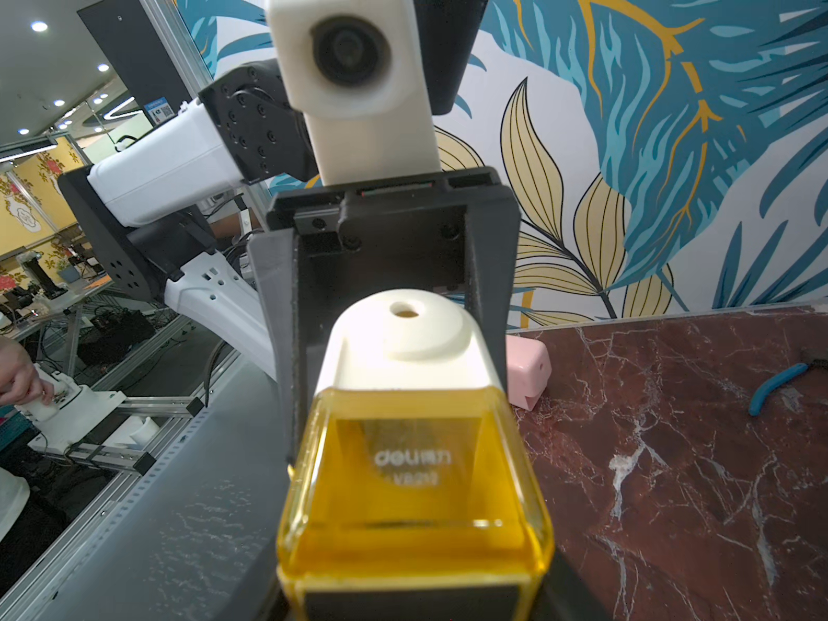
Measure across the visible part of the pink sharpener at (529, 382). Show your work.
True size: about 8.7 cm
Edge pixels: (528, 338), (530, 409)
Size in pixels = sqrt((530 - 528)^2 + (409 - 338)^2) = 71 px
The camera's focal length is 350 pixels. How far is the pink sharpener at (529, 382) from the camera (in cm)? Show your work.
Depth = focal length * true size / size in pixels = 350 * 8.7 / 71 = 42.9 cm
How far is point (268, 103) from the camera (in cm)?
20.3
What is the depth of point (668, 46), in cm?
39.9
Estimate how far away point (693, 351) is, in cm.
44.6
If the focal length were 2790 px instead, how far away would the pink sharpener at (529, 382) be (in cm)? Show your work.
Depth = focal length * true size / size in pixels = 2790 * 8.7 / 71 = 341.9 cm
